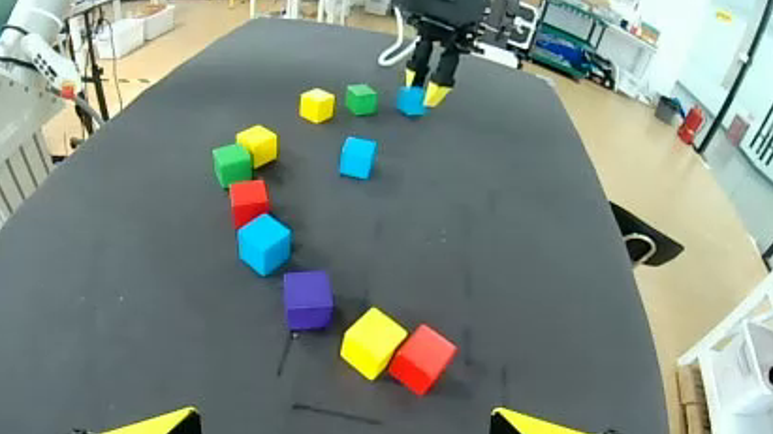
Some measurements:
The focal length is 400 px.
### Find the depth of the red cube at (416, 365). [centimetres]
24.3

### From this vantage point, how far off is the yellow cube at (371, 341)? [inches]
9.8

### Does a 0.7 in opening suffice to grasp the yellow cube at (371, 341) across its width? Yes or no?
no

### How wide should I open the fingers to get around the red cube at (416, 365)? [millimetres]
42

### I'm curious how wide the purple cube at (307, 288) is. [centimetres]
3.1

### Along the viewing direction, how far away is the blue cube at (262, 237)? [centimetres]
29.1

